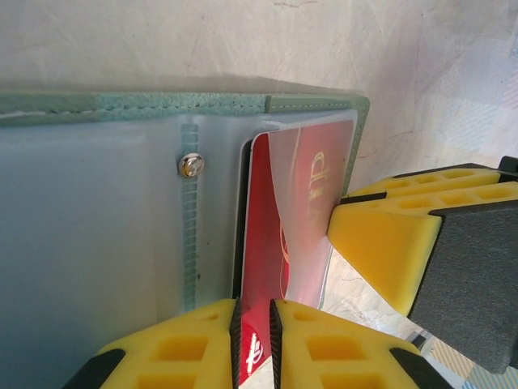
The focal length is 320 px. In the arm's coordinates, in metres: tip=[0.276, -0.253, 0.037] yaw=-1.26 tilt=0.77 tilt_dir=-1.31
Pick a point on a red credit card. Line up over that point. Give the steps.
Red credit card: at (275, 235)
Spot straight below the gripper: (221, 286)
Error right in the picture ≈ 0.020 m
Error up in the picture ≈ 0.013 m
Picture right, in the arm's axes = (cos(yaw), sin(yaw)) = (cos(-1.26), sin(-1.26)) = (0.306, -0.952)
Picture up, in the arm's axes = (-sin(yaw), cos(yaw)) = (0.952, 0.306)
Move = error right × picture right + error up × picture up = 0.020 × (0.306, -0.952) + 0.013 × (0.952, 0.306) = (0.018, -0.015) m
Target = tip + move = (0.276, -0.253) + (0.018, -0.015) = (0.294, -0.268) m
Distance to move = √(0.018² + (-0.015)²) = 0.023 m
Lined up before the move (within 0.02 m)? 0.023 ≥ 0.02, so no
